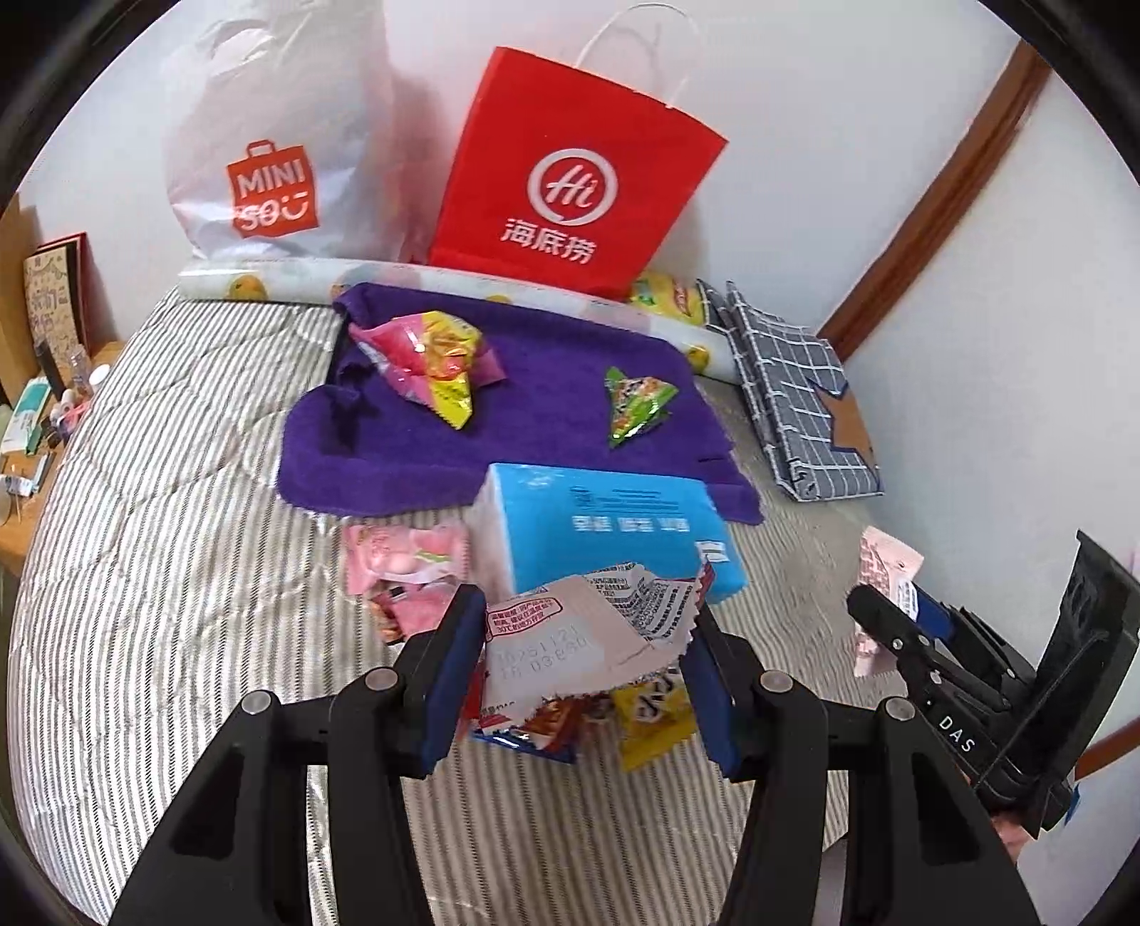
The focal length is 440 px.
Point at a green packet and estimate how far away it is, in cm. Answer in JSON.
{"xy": [633, 398], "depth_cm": 36.2}
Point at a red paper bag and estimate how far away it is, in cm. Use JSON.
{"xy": [570, 178], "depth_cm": 34.4}
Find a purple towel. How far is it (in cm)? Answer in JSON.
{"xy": [541, 421], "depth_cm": 35.7}
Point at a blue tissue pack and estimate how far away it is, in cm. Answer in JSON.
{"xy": [612, 519], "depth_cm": 24.6}
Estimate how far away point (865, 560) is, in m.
0.191
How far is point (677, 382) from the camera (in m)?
0.445
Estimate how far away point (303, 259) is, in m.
0.301
